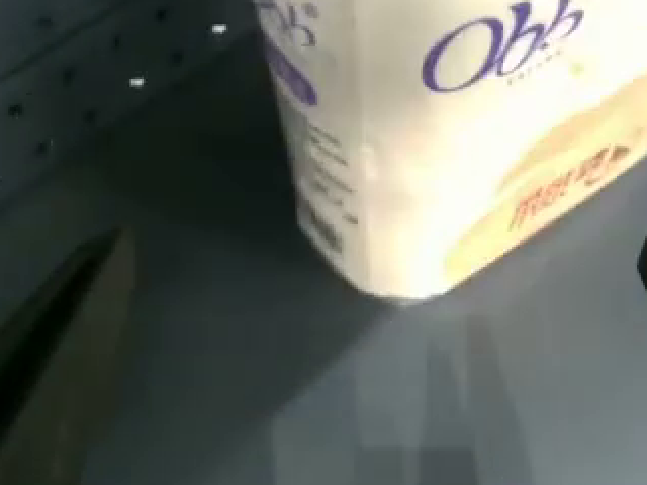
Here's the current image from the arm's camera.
Query: Let me know the depth of the spot at pixel (69, 114). In inches, please.
Result: Estimated at 11.8 inches.
Query: Roughly how far is the spot at pixel (138, 197) from the spot at pixel (625, 401) in the actual scene in inches?
Result: That's roughly 8.3 inches.
Query: Can you estimate how far the spot at pixel (425, 49) is from the spot at pixel (69, 114) in inches?
Result: About 8.2 inches, straight-line.
Query: Looking at this photo, what's the depth of the spot at pixel (532, 463) in inches?
Result: Depth: 8.4 inches.
Query: Estimate depth: the spot at pixel (425, 49). In inches, please.
Result: It's roughly 5.6 inches from the lens.
